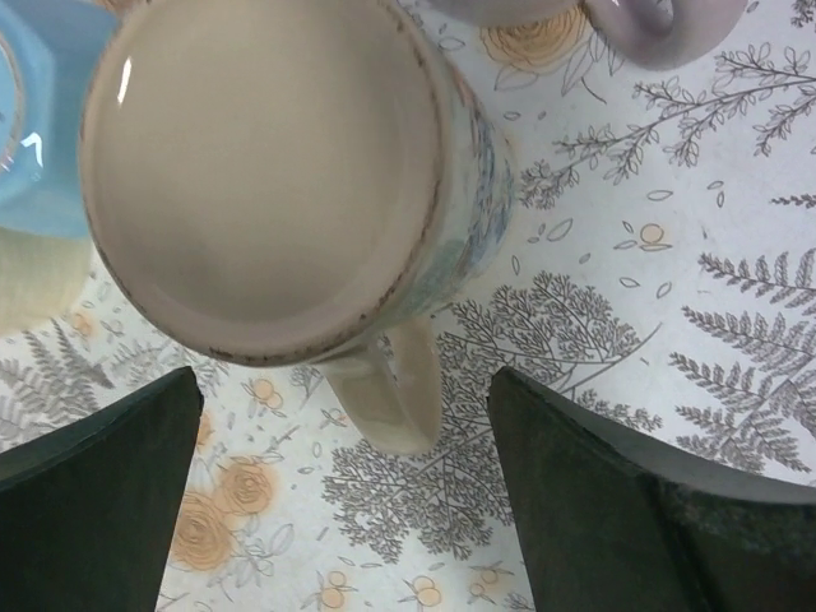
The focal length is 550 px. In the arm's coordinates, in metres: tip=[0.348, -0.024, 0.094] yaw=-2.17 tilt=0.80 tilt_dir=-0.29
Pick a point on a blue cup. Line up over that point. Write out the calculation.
Blue cup: pixel (0, 56)
Where the gripper would land: (409, 330)
Error right in the picture ≈ -0.087 m
Error up in the picture ≈ 0.087 m
Picture right, in the arm's axes = (cos(yaw), sin(yaw)) = (cos(-2.17), sin(-2.17)) = (-0.564, -0.826)
Picture up, in the arm's axes = (-sin(yaw), cos(yaw)) = (0.826, -0.564)
Move = error right × picture right + error up × picture up = -0.087 × (-0.564, -0.826) + 0.087 × (0.826, -0.564) = (0.121, 0.023) m
New position = tip + move = (0.348, -0.024) + (0.121, 0.023) = (0.469, -0.001) m
Distance to move = √(0.121² + 0.023²) = 0.123 m
Lined up already (within 0.02 m)? 0.123 ≥ 0.02, so no
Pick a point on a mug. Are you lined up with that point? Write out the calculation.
Mug: pixel (297, 171)
Where the gripper would land: (409, 330)
Error right in the picture ≈ 0.009 m (measured in the arm's xy plane; from this camera angle, the point appears left of the landing spot)
Error up in the picture ≈ 0.049 m
Picture right, in the arm's axes = (cos(yaw), sin(yaw)) = (cos(-2.17), sin(-2.17)) = (-0.564, -0.826)
Picture up, in the arm's axes = (-sin(yaw), cos(yaw)) = (0.826, -0.564)
Move = error right × picture right + error up × picture up = 0.009 × (-0.564, -0.826) + 0.049 × (0.826, -0.564) = (0.035, -0.035) m
New position = tip + move = (0.348, -0.024) + (0.035, -0.035) = (0.383, -0.059) m
Distance to move = √(0.035² + (-0.035)²) = 0.049 m
Lined up (within 0.02 m)? 0.049 ≥ 0.02, so no
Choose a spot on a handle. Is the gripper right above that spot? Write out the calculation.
Handle: pixel (657, 38)
Where the gripper would land: (409, 330)
Error right in the picture ≈ 0.084 m
Error up in the picture ≈ 0.100 m
Picture right, in the arm's axes = (cos(yaw), sin(yaw)) = (cos(-2.17), sin(-2.17)) = (-0.564, -0.826)
Picture up, in the arm's axes = (-sin(yaw), cos(yaw)) = (0.826, -0.564)
Move = error right × picture right + error up × picture up = 0.084 × (-0.564, -0.826) + 0.100 × (0.826, -0.564) = (0.035, -0.126) m
New position = tip + move = (0.348, -0.024) + (0.035, -0.126) = (0.383, -0.150) m
Distance to move = √(0.035² + (-0.126)²) = 0.131 m
Lined up (within 0.02 m)? 0.131 ≥ 0.02, so no
